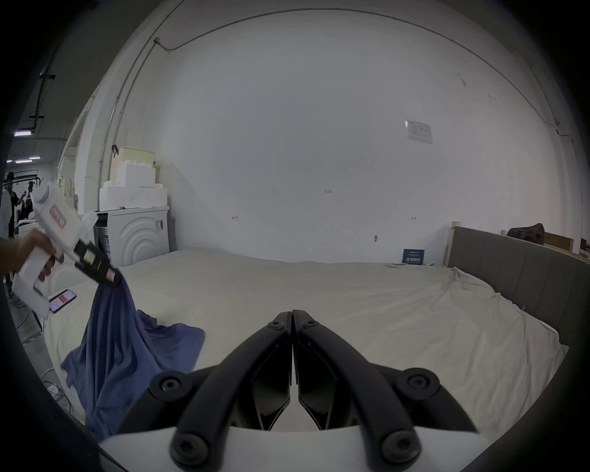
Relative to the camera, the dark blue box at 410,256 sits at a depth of 41.5 in.
